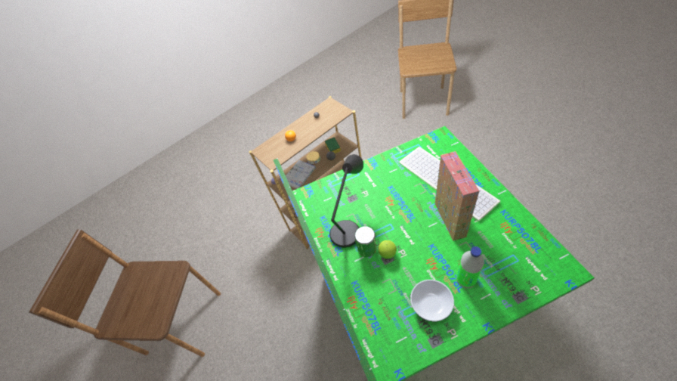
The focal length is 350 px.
the point at (425, 179) distance to camera (m) = 1.50
camera depth of the point at (322, 125) (m) = 1.96
the bowl seen at (432, 300) z distance from camera (m) = 1.20
Euclidean the bottle seen at (470, 267)–the point at (499, 202) (m) = 0.42
the can seen at (366, 241) range from camera (m) = 1.25
d(the bowl seen at (432, 300), the can seen at (366, 241)) (m) = 0.30
nearest pick (the point at (499, 202), the bottle seen at (470, 267)) = bottle seen at (470, 267)
